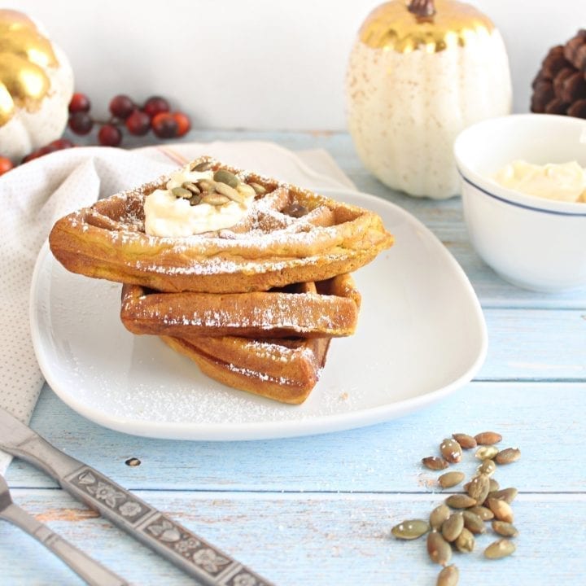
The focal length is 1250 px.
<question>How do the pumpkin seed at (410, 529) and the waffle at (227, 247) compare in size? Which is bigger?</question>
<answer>The waffle.</answer>
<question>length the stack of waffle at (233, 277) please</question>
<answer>Approximately 11.3 cm.</answer>
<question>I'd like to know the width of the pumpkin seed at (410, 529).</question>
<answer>Approximately 0.6 cm.</answer>
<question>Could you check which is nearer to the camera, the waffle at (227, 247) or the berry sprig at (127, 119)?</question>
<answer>The waffle.</answer>
